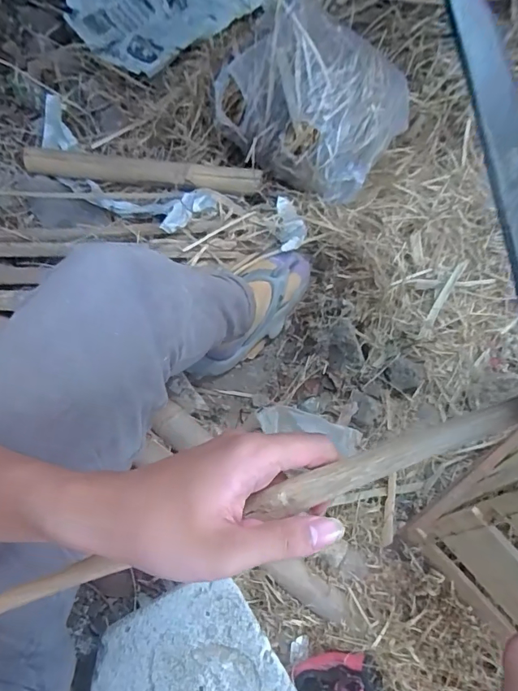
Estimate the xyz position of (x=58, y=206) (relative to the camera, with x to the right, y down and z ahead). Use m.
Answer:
(-0.372, -0.236, 0.891)

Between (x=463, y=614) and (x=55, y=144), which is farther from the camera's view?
(x=55, y=144)

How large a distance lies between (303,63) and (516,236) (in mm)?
754

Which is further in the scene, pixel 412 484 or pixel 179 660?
pixel 412 484

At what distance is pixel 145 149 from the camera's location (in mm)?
1016

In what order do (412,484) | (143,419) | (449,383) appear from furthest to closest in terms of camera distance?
(449,383) → (412,484) → (143,419)

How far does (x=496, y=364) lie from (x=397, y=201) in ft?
1.128

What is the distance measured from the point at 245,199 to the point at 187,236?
0.456ft

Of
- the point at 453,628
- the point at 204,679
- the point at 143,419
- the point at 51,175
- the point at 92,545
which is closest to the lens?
the point at 92,545

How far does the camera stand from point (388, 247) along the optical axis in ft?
2.858

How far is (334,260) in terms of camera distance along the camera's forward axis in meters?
0.884

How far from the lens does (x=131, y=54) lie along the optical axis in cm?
116.8

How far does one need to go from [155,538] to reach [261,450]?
0.067 metres

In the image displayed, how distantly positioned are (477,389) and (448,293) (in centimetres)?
18.7

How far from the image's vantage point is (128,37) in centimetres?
118.7

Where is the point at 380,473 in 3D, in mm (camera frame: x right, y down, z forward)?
(61, 68, 226)

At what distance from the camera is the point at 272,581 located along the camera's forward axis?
21.86 inches

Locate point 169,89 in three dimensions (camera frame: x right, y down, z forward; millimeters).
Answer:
(-194, -495, 1080)

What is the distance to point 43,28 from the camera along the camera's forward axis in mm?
1278

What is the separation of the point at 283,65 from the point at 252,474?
31.55 inches

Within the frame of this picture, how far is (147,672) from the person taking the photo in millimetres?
412

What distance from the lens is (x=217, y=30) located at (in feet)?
3.958

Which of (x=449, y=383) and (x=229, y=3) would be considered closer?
(x=449, y=383)
